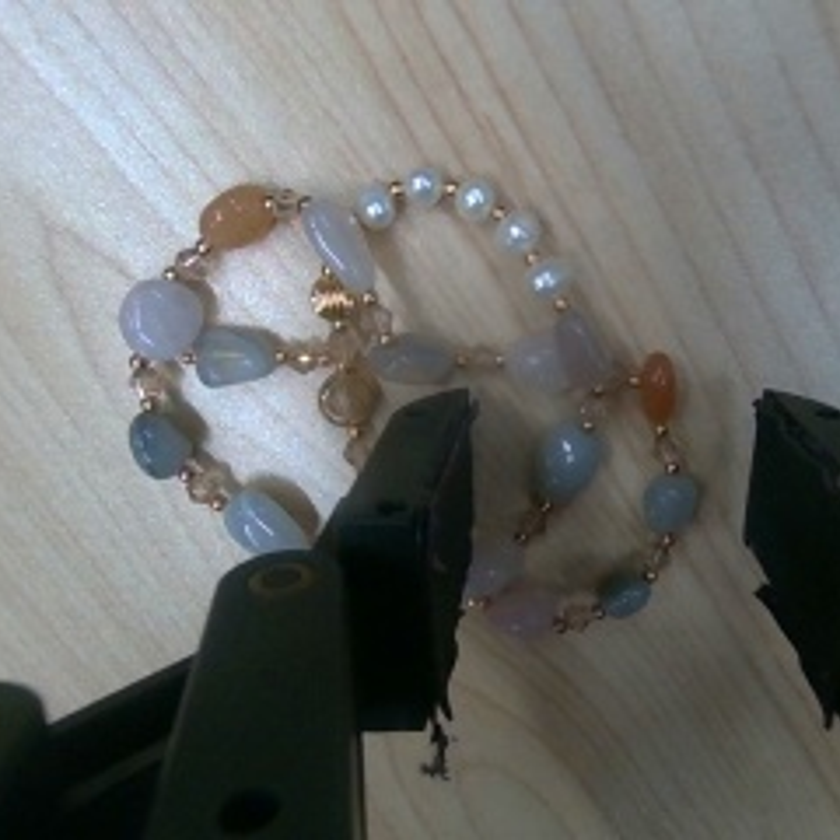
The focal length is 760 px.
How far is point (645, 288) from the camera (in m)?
0.109
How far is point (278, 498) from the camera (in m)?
0.111
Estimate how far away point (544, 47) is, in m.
0.101
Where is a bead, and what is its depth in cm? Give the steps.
Pixel: (159, 320)
Endpoints: (120, 320), (201, 320)
Apparent size = 201 - 120 = 81 px
Actual size ≈ 1.1 cm
Depth = focal length * actual size / apparent size = 760 * 1.1 / 81 = 10.3 cm
